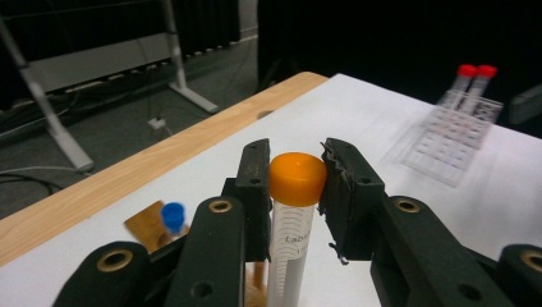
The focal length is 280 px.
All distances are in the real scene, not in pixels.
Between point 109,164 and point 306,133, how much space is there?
1.199m

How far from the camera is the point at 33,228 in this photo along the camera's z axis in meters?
0.343

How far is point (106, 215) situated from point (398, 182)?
15.43 inches

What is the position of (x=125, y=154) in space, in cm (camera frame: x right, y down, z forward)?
(-73.3, 0.0, 139.7)

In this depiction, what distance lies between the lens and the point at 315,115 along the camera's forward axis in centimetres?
53.6

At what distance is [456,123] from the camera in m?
0.398

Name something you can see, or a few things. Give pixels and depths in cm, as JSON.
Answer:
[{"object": "orange cap", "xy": [297, 177], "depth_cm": 8.4}]

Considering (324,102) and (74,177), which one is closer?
(324,102)

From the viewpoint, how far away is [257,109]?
1.918ft

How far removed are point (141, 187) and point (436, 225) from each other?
380 mm

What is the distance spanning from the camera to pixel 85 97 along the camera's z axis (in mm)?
1806

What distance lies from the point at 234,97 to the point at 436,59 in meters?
1.251

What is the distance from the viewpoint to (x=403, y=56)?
1.013 meters

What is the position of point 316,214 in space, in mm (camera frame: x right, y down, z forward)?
(57, 76, 352)

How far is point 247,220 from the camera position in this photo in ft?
0.254

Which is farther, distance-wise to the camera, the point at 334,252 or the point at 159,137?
the point at 159,137

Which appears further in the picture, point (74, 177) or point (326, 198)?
point (74, 177)

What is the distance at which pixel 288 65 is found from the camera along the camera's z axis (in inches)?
63.48
